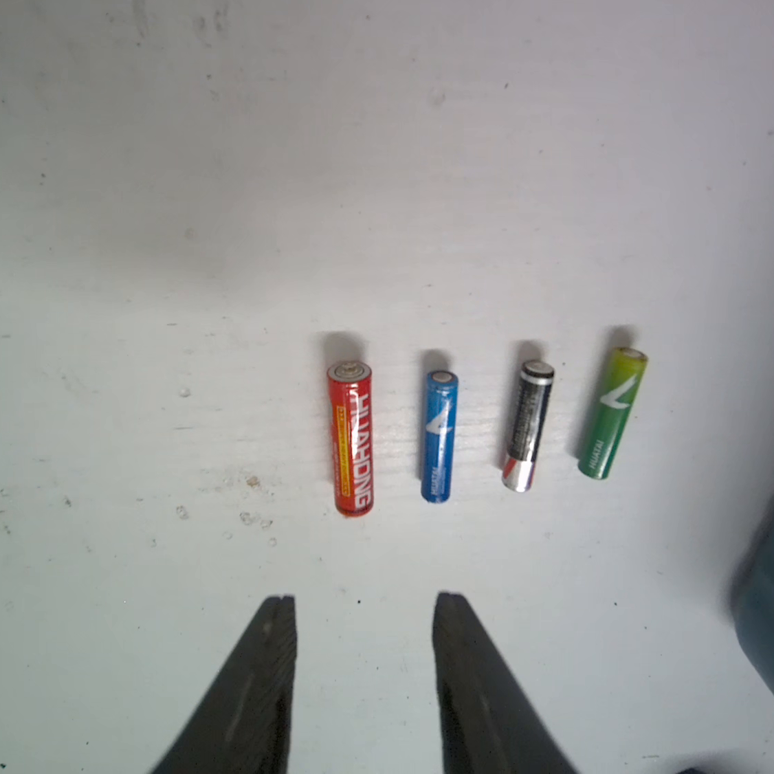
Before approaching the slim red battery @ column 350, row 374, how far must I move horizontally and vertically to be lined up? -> Left: 0.2 inches and up: 0.9 inches
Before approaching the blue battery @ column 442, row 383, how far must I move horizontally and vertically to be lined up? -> Right: 0.9 inches and up: 0.7 inches
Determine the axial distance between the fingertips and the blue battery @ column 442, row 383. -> About 2.4 inches
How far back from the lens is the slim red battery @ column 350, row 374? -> About 5.4 inches
